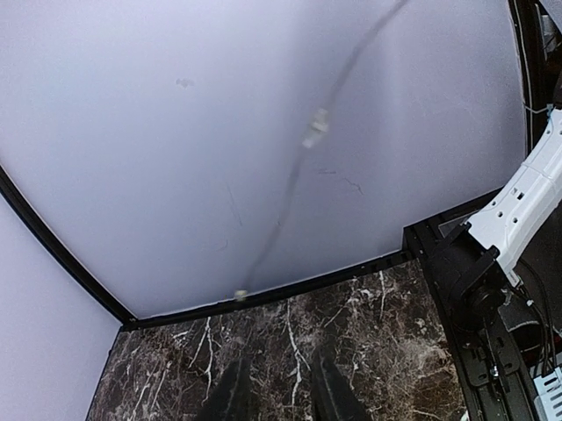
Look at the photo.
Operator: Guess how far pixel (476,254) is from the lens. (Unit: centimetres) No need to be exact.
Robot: ~26 centimetres.
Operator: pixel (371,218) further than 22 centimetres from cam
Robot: Yes.
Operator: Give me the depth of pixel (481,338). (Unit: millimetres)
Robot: ~292 millimetres.
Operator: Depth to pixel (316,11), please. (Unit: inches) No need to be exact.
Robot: ~13 inches.
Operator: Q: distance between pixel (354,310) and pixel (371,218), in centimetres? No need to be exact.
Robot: ~16 centimetres.
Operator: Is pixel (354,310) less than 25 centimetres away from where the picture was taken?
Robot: No.
